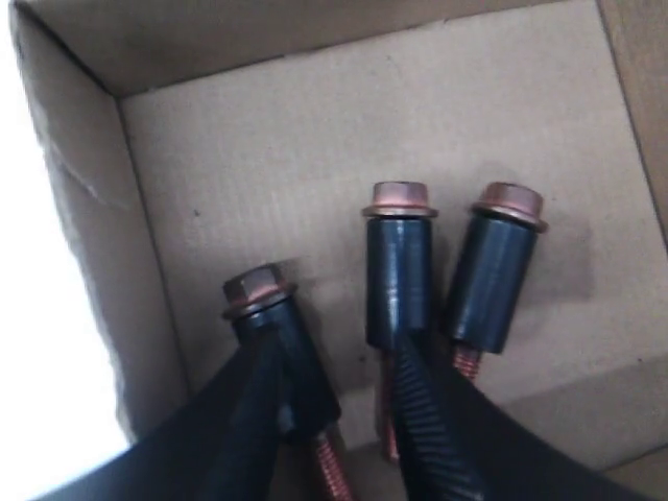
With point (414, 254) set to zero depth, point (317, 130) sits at 34 mm.
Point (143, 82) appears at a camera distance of 144 mm.
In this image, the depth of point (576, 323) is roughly 153 mm.
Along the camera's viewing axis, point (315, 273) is 146 mm out.
